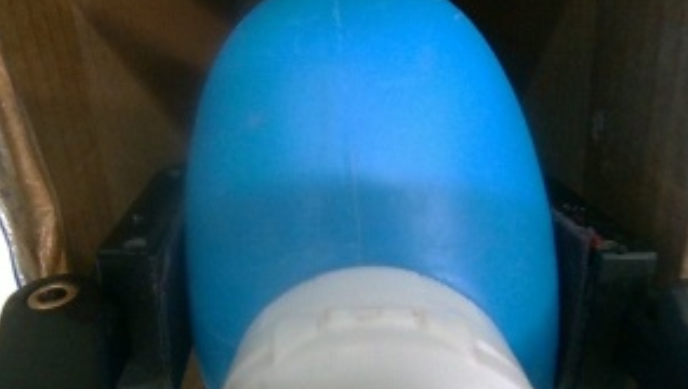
What's the camera depth reading for the blue bottle near <364, 173> in millimetres? Roughly is fine.

70 mm

Where along the depth axis is point <345, 260>, counting from the camera in millimetres? Roughly is fine.

70 mm

Distance, point <298, 137> to the blue bottle near <364, 173> in millimetres? Roughly is fine.

10 mm

Give the depth of point <298, 137> relative to the camera. Answer in millimetres. Roughly is fine.

71 mm

Distance of point <552, 279> from the lens in millimetres? Roughly is fine.

79 mm

How far away does point <342, 69> sit from the point where this was shot in millimetres? Roughly is fine.

72 mm

From this vantage point, how far off is point <107, 326> in millimetres? Roughly is fine.

63 mm

